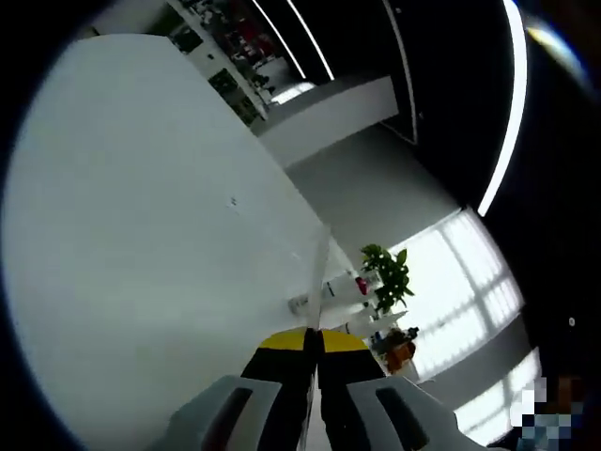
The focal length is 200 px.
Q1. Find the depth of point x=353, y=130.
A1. I'd say 9ft.

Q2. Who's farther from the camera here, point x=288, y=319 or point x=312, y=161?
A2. point x=312, y=161

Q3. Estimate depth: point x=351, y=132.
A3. About 9ft from the camera.

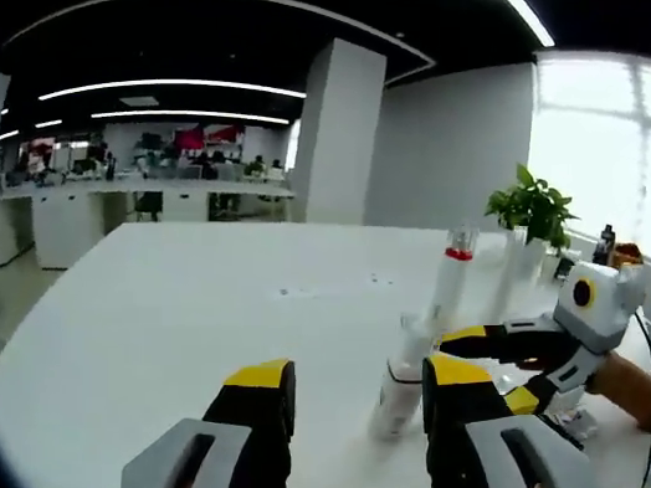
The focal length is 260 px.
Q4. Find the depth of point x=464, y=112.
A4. I'd say 8ft.

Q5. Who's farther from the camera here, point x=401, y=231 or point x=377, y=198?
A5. point x=377, y=198

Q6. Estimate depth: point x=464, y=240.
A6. About 1ft from the camera.

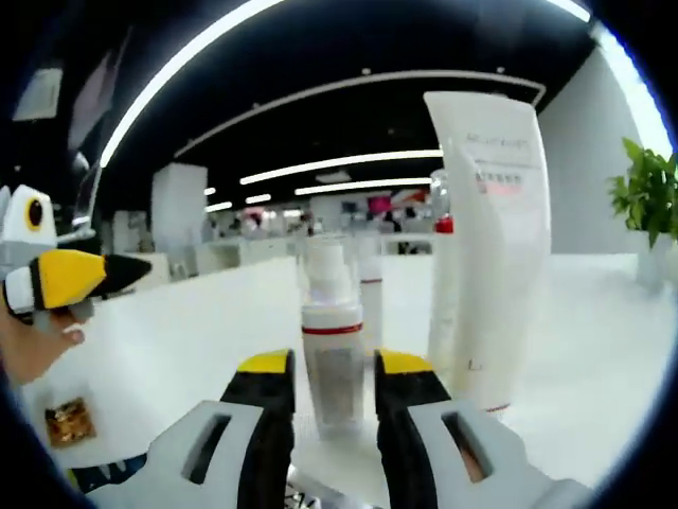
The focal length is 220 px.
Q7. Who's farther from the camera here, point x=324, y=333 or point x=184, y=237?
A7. point x=184, y=237

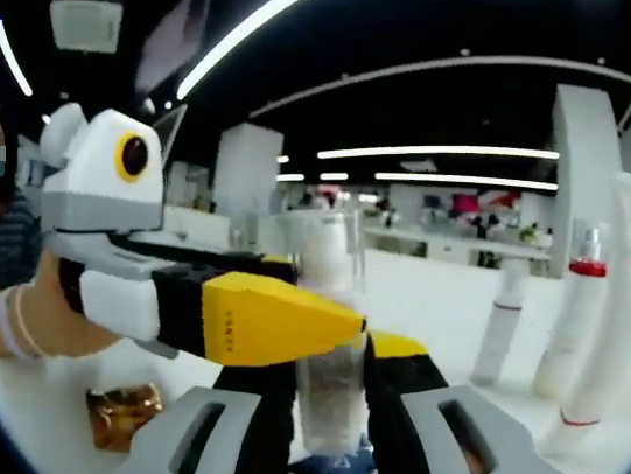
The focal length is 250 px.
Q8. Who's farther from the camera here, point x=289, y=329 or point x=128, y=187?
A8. point x=128, y=187

